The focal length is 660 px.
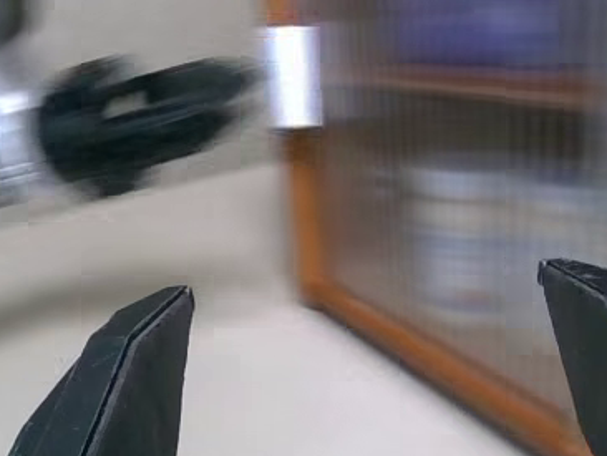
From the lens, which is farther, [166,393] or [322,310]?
[322,310]

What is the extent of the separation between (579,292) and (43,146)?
0.33 m

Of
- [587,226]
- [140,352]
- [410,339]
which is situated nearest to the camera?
[140,352]

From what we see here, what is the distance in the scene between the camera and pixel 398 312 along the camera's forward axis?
350 mm

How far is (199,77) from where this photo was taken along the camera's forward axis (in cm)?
36.8

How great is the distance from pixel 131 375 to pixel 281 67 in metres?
0.31

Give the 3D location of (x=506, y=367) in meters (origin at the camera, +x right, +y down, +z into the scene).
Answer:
(0.091, 0.062, 0.290)

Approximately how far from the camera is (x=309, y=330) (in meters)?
0.42

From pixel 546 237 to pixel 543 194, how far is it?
0.02 meters

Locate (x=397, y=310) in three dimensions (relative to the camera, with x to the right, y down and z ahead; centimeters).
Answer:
(5.1, 4.5, 35.1)

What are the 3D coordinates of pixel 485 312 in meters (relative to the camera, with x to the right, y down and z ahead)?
(0.083, 0.038, 0.296)

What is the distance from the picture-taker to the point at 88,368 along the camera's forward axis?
0.08 m

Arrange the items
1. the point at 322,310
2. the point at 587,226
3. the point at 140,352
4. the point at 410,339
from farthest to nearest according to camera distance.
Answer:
the point at 322,310 > the point at 410,339 > the point at 587,226 > the point at 140,352

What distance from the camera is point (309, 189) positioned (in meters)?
0.41

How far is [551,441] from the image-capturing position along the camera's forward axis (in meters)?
0.27

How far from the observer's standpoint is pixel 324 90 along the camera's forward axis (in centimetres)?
37.7

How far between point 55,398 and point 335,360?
0.31 metres

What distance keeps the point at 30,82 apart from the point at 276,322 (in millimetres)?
210

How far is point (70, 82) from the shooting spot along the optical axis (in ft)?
1.19

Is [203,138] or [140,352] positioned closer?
[140,352]

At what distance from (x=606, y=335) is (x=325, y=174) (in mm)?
310

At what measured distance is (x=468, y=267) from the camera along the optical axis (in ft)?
0.99
